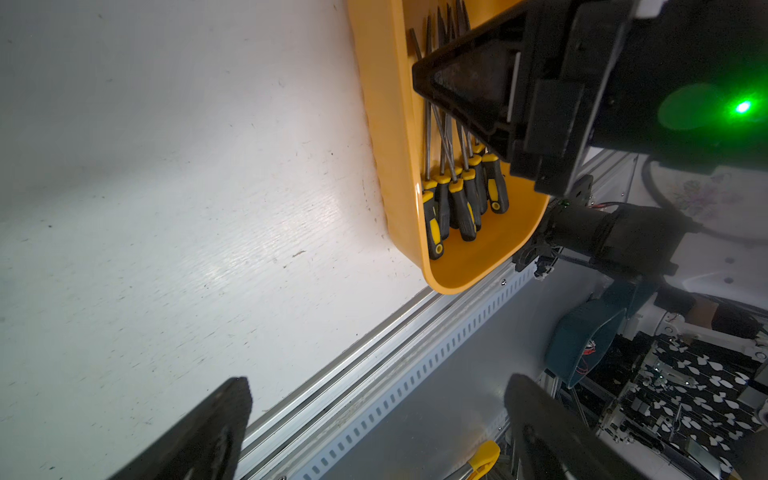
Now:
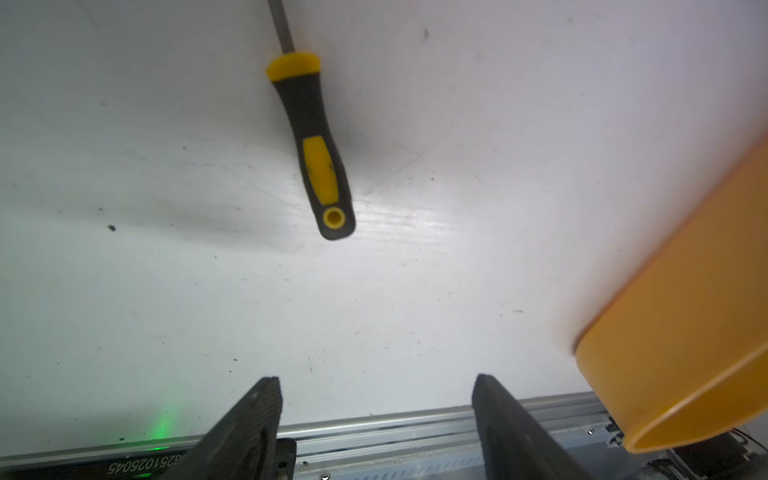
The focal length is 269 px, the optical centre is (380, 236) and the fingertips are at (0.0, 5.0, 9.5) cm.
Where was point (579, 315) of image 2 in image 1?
[362, 203]
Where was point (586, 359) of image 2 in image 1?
[396, 236]
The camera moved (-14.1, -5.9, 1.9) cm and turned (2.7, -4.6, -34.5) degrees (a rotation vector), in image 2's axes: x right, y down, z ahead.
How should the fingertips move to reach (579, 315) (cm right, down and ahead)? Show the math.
In image 1: (362, 203)
Lens distortion: small
Without the rotation = (362, 203) rotated by (-2.7, 4.6, 34.5) degrees = (400, 217)
Parallax in x = 400 - 579 = -179 px
Pixels from centre = 400 - 380 = 20 px
Depth = (focal length * move right - pixels from centre * move ahead) / parallax = (269 * (-14.1) - 20 * 1.9) / (-179) = (-3792.9 - 38) / (-179) = -3830.9 / (-179) = 21.4 cm
Right of the camera ≈ 15.9 cm
Down from the camera ≈ 5.9 cm
From the fingertips = (right, down, depth) - fingertips = (15.9, 5.9, 21.4) - (0.0, 5.0, 9.5) = (15.9, 0.9, 11.9) cm
Would closing now pinch that exact spot? no
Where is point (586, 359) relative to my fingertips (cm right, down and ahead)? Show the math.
In image 1: (396, 236)
Lens distortion: small
Without the rotation = (396, 236) rotated by (-2.7, 4.6, 34.5) degrees = (410, 263)
Parallax in x = 410 - 586 = -176 px
Pixels from centre = 410 - 380 = 30 px
Depth = (focal length * move right - pixels from centre * move ahead) / parallax = (269 * (-14.1) - 30 * 1.9) / (-176) = (-3792.9 - 57) / (-176) = -3849.9 / (-176) = 21.9 cm
Right of the camera ≈ 16.8 cm
Down from the camera ≈ 9.4 cm
From the fingertips = (right, down, depth) - fingertips = (16.8, 9.4, 21.9) - (0.0, 5.0, 9.5) = (16.8, 4.4, 12.4) cm
Would closing now pinch that exact spot? no
